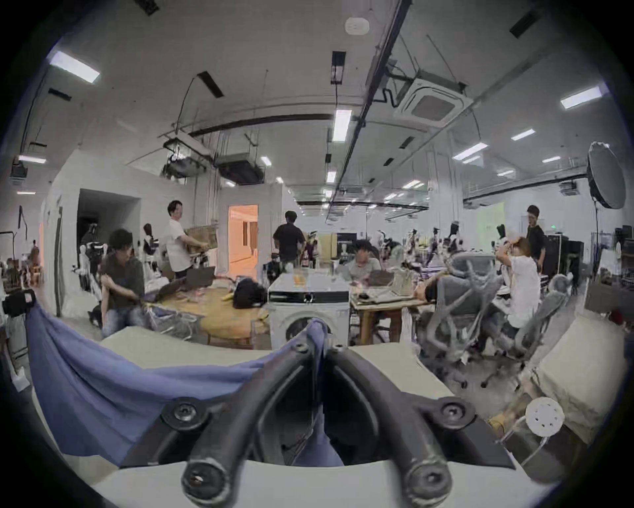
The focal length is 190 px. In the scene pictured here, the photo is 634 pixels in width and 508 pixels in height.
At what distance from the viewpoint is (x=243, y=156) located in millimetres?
4475

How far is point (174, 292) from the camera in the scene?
1.244 meters

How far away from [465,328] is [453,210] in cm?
583.4

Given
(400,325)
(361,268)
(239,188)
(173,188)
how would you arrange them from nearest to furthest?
(400,325) → (361,268) → (173,188) → (239,188)

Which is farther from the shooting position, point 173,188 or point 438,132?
point 173,188

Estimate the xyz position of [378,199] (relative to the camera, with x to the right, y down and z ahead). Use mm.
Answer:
(2893, -2583, 8277)

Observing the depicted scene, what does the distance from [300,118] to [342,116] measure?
100.1 cm

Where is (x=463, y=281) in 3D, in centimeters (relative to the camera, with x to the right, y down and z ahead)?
(85.9, 16.1, 87.7)

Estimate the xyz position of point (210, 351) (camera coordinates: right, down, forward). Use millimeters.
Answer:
(-634, 579, 909)

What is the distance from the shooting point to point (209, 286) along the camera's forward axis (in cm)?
153.3

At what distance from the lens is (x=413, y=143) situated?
19.578ft

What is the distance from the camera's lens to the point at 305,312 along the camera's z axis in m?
1.296

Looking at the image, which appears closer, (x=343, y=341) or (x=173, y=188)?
(x=343, y=341)

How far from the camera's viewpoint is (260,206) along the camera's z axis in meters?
6.093

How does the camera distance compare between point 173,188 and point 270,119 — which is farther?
point 173,188

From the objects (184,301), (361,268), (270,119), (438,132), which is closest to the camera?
(184,301)

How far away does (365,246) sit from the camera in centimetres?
220.3

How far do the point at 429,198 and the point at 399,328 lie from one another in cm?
582.9

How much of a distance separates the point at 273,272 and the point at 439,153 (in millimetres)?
6682

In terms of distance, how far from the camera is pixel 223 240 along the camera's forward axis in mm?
6017

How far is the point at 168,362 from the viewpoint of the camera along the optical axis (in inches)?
27.34

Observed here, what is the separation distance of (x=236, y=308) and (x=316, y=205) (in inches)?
298.27

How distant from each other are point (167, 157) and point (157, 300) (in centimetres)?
571.1
